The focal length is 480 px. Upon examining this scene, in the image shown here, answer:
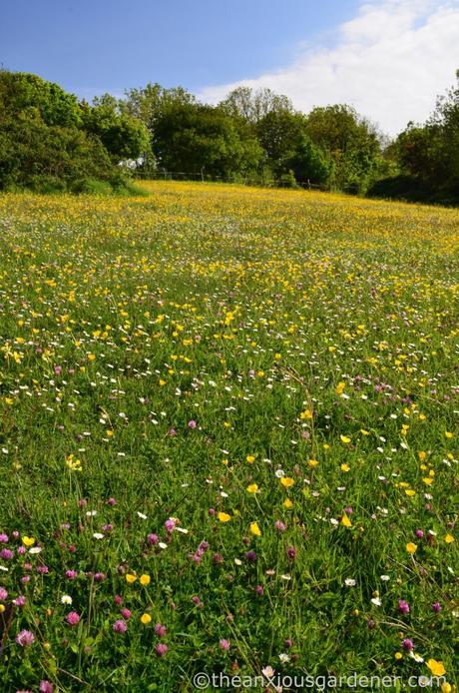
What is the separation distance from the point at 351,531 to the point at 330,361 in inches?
108

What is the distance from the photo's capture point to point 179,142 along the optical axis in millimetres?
59938

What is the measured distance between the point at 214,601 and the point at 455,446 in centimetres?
245

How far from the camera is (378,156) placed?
6488 centimetres

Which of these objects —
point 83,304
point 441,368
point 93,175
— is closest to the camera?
point 441,368

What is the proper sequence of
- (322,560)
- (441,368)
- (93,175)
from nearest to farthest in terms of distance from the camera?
(322,560), (441,368), (93,175)

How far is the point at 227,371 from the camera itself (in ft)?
15.8

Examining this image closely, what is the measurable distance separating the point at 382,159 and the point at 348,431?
2755 inches

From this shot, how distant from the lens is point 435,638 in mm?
2137

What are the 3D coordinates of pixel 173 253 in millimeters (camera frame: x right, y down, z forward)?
(-1325, -2193, 11359)

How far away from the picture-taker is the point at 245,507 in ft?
9.47

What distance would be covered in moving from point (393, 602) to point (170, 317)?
15.5 feet

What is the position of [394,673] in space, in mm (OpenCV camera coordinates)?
(688, 1362, 2014)

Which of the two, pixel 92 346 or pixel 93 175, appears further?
pixel 93 175

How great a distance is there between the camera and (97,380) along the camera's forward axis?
4441mm

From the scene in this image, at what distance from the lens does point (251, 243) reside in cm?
1380

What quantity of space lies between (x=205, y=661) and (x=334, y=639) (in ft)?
1.90

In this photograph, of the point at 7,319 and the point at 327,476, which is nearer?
the point at 327,476

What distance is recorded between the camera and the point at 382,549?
2.60 metres

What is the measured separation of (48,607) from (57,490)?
3.00 ft

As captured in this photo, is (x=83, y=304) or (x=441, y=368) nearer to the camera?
(x=441, y=368)

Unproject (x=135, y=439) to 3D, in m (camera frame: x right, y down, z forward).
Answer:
(-0.70, 0.69, 3.57)

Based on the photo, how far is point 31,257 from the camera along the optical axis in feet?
30.5
